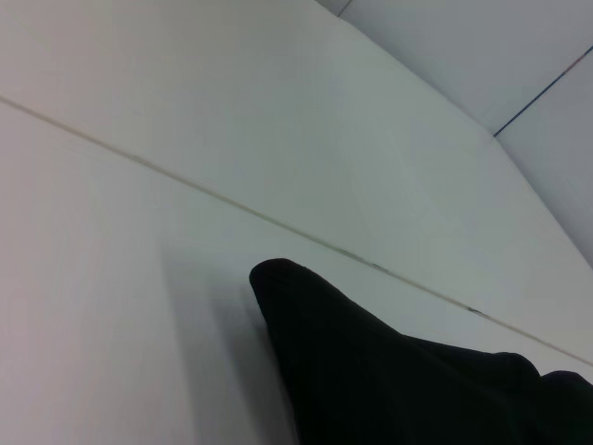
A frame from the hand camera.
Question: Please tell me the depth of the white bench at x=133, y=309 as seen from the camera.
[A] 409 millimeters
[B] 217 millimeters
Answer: [B] 217 millimeters

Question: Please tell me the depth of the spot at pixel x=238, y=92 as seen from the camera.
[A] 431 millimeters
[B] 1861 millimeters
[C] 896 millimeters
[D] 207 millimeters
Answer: [A] 431 millimeters

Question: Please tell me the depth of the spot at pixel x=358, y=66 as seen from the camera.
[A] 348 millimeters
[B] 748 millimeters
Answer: [B] 748 millimeters

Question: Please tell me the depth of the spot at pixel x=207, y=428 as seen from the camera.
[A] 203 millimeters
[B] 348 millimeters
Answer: [A] 203 millimeters

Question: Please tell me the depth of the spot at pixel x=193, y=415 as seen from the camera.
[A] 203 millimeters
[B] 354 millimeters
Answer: [A] 203 millimeters

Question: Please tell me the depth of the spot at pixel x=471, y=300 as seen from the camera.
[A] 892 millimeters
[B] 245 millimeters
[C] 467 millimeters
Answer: [C] 467 millimeters

